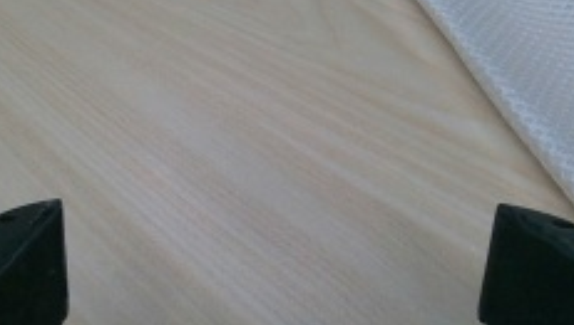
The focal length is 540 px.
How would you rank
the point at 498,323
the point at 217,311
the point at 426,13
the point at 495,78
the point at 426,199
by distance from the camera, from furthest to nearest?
the point at 426,13 → the point at 495,78 → the point at 426,199 → the point at 217,311 → the point at 498,323

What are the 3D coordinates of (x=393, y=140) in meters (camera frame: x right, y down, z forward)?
(0.032, -0.007, 0.173)

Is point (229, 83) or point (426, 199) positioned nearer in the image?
point (426, 199)

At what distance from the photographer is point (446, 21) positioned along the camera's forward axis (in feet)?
0.658

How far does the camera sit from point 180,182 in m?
0.158

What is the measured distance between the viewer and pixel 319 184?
0.160 m

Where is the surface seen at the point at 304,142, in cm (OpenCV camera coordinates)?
(0.5, -0.6, 17.1)

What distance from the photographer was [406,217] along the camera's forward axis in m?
0.155

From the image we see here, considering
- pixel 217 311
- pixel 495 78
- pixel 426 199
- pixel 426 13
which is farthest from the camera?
pixel 426 13

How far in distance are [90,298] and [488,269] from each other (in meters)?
0.094

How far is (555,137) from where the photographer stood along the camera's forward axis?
0.563 feet

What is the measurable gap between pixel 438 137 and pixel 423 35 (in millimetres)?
49

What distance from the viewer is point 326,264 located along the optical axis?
144 millimetres

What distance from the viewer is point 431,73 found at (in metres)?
0.194

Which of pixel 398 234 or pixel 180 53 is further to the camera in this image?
pixel 180 53

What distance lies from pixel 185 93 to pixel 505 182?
0.103 metres

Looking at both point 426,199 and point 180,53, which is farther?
point 180,53

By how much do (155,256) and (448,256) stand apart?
3.07 inches

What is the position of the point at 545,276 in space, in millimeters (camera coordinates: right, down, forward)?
(38, 17, 84)

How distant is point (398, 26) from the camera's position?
0.685ft

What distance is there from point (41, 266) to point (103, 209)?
73 mm

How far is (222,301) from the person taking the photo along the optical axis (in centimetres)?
13.5
